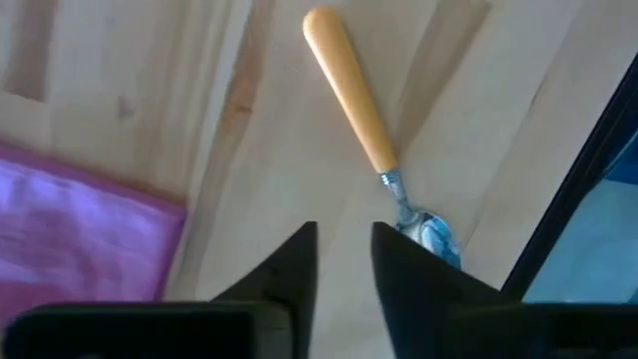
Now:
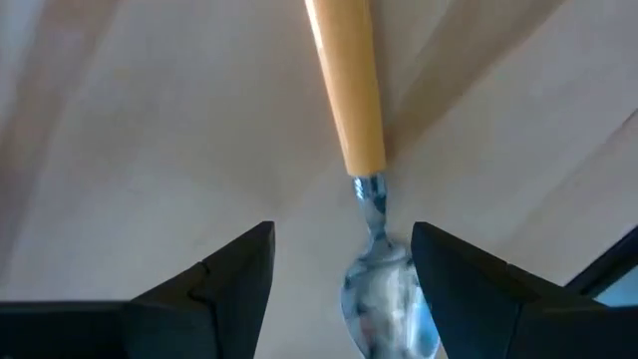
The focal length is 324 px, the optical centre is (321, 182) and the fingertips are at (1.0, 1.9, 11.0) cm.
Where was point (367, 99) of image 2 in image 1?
[377, 129]
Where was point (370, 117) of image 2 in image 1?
[381, 138]
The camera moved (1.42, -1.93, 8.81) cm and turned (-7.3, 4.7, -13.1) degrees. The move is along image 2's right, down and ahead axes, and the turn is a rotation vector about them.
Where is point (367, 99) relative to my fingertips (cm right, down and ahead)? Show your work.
Same point in image 1: (377, 129)
Lens distortion: small
With the camera's turn undone = (377, 129) rotated by (7.3, -4.7, 13.1) degrees = (367, 98)
Parallax in y = 98 - 99 = -1 px, too small to triangulate
Estimated depth ≈ 10.2 cm
Right of the camera = (x - centre x) × depth / focal length = (367 - 321) × 10.2 / 324 = 1.4 cm
Down from the camera = (y - centre y) × depth / focal length = (99 - 182) × 10.2 / 324 = -2.6 cm
Offset = (right, down, depth) - fingertips = (1.4, -2.6, 10.2) - (1.0, 1.9, 11.0) = (0.4, -4.5, -0.8) cm
Between the fingers? no
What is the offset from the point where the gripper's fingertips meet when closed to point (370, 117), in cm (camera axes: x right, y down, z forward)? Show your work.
Same point in image 1: (381, 138)
Lens distortion: small
With the camera's turn undone = (381, 138) rotated by (7.3, -4.7, 13.1) degrees = (368, 108)
Parallax in y = 108 - 117 = -9 px, too small to triangulate
Estimated depth ≈ 10.5 cm
Right of the camera = (x - centre x) × depth / focal length = (370 - 321) × 10.5 / 324 = 1.6 cm
Down from the camera = (y - centre y) × depth / focal length = (117 - 182) × 10.5 / 324 = -2.1 cm
Offset = (right, down, depth) - fingertips = (1.6, -2.1, 10.5) - (1.0, 1.9, 11.0) = (0.6, -4.0, -0.5) cm
Between the fingers? no
